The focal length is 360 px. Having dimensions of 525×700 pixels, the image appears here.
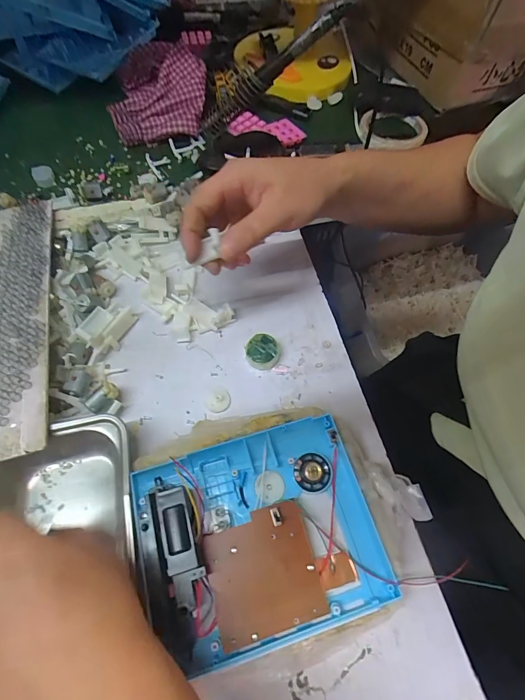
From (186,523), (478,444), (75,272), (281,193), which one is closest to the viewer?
(186,523)

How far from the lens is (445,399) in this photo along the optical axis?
0.377m

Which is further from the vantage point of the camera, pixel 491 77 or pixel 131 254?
pixel 491 77

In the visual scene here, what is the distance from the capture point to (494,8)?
1.449 feet

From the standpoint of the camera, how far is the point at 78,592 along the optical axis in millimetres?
165

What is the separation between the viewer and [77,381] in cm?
32.0

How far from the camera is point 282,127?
508mm

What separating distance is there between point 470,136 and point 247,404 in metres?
0.351

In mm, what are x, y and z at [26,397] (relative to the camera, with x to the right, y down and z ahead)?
(-192, 38, 290)

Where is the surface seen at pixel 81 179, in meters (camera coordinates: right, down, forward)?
(-0.235, -0.222, 0.464)

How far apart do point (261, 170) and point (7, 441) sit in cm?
28.3

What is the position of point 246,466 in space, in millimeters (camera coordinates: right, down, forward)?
(-12, 91, 280)

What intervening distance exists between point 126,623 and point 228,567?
0.094 m

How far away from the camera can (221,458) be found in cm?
27.9

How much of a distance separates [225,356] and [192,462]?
0.395 feet

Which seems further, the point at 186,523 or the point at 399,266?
the point at 399,266

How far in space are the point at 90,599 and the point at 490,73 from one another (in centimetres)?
75.8

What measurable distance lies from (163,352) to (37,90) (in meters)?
0.495

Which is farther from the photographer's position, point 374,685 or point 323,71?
point 323,71

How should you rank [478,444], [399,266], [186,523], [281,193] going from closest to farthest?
[186,523], [281,193], [478,444], [399,266]

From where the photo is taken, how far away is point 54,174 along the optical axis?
453mm

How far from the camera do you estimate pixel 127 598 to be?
0.568ft

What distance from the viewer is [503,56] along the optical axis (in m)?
0.510
